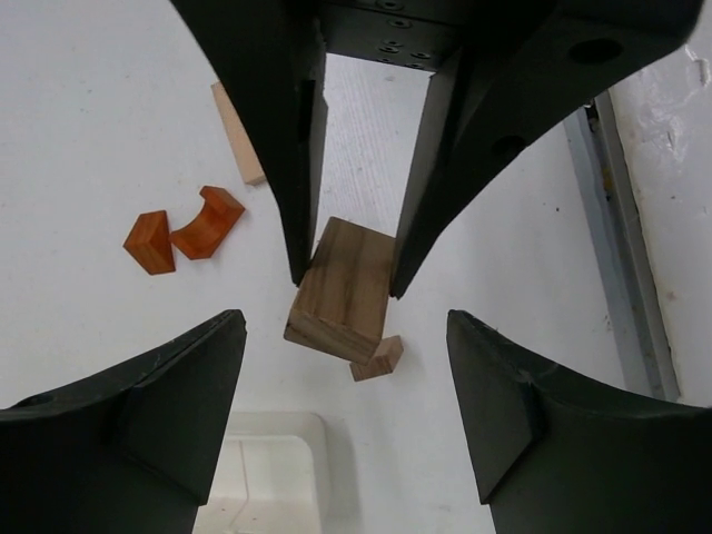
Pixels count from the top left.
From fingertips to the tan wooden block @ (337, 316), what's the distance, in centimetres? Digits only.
1.2
